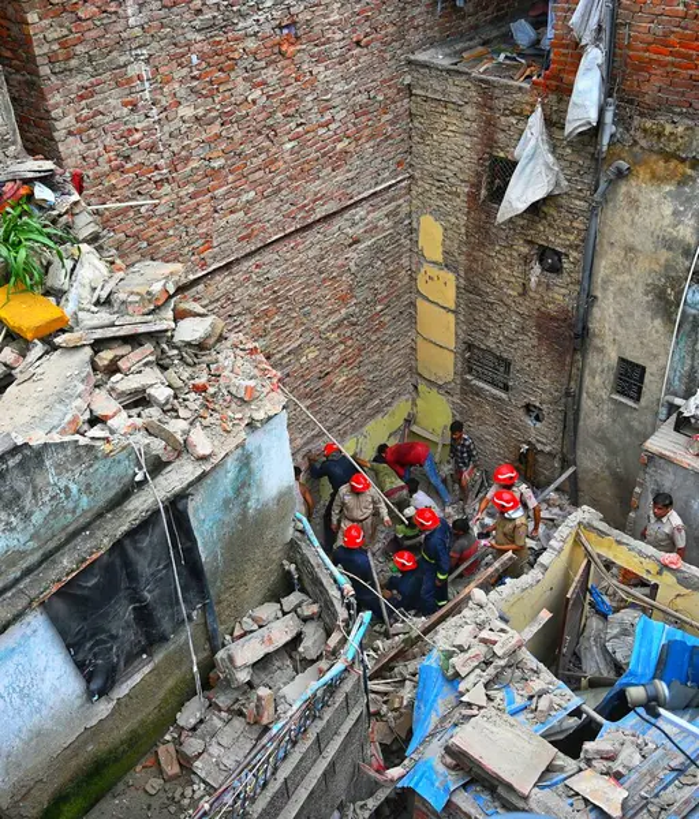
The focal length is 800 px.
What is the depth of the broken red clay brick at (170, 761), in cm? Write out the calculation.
Endpoints: (163, 744), (174, 779)
True span ≈ 28.6 cm
Span in pixels = √((174 − 163)² + (779 − 744)²) = 37 px
Distance from the camera = focal length × true span / span in pixels = 800 × 28.6 / 37 = 618.4 cm
